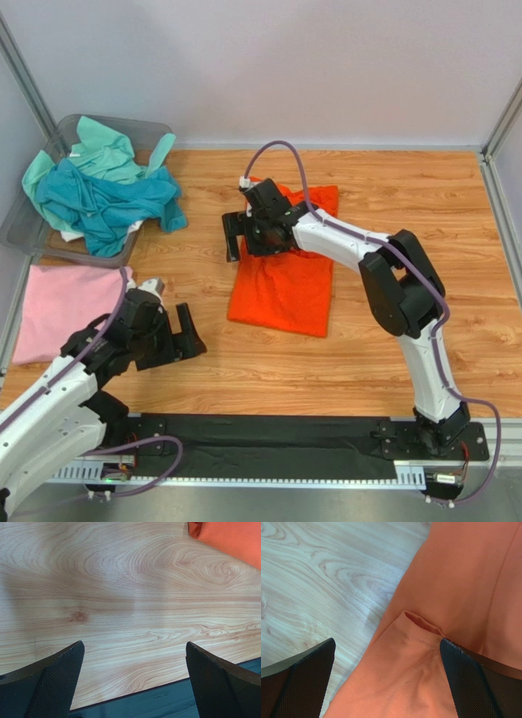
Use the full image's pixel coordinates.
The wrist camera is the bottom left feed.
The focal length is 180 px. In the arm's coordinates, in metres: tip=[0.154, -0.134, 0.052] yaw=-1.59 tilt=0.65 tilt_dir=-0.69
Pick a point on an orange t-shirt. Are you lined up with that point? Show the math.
Orange t-shirt: pixel (253, 544)
Going straight down, the gripper lands at: (116, 624)
Gap right in the picture ≈ 0.158 m
Gap up in the picture ≈ 0.081 m
Picture right, in the arm's axes = (cos(yaw), sin(yaw)) = (cos(-1.59), sin(-1.59)) = (-0.019, -1.000)
Picture up, in the arm's axes = (-sin(yaw), cos(yaw)) = (1.000, -0.019)
Move = gap right · picture right + gap up · picture up = 0.158 · (-0.019, -1.000) + 0.081 · (1.000, -0.019) = (0.078, -0.160) m
New position = tip + move = (0.154, -0.134) + (0.078, -0.160) = (0.232, -0.294) m
Distance to move = √(0.078² + (-0.160)²) = 0.178 m
Lined up (within 0.02 m)? 0.178 ≥ 0.02, so no
